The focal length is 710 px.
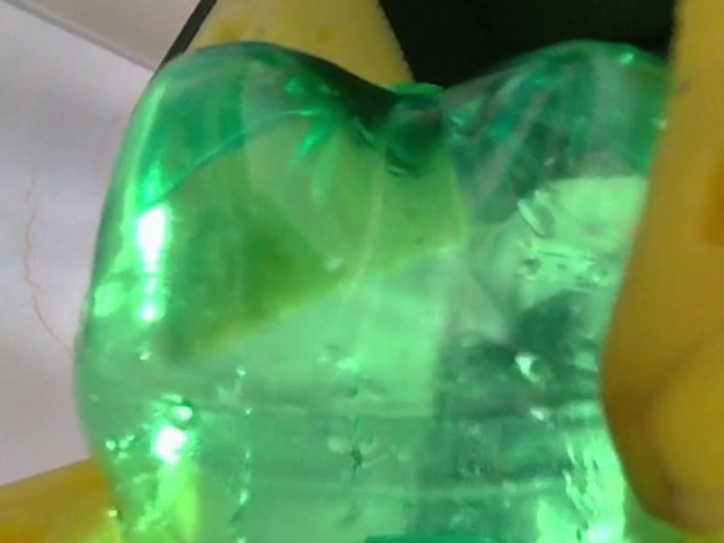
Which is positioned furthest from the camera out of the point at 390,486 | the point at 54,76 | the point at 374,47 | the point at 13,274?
the point at 54,76

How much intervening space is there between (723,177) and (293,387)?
0.042 m

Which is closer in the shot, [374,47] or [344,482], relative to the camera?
[344,482]

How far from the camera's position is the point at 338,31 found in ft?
0.367

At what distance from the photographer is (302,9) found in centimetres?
10.7

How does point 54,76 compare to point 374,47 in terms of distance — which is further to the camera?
point 54,76

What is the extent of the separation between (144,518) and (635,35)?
9.9 centimetres

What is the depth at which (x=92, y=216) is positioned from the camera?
0.523m

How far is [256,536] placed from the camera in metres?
0.070

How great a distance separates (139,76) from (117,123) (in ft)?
0.249

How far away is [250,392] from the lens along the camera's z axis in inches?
2.71

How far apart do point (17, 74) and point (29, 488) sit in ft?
1.964

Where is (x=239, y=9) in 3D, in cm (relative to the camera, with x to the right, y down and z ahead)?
(-1.9, -4.1, 10.8)

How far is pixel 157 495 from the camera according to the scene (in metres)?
0.072

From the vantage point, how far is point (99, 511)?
7.5 cm

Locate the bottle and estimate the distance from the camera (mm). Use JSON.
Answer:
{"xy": [362, 376], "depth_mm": 67}

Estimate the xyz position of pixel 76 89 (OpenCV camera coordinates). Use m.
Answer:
(-0.245, -0.157, 0.606)

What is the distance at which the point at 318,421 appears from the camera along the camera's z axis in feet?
0.223
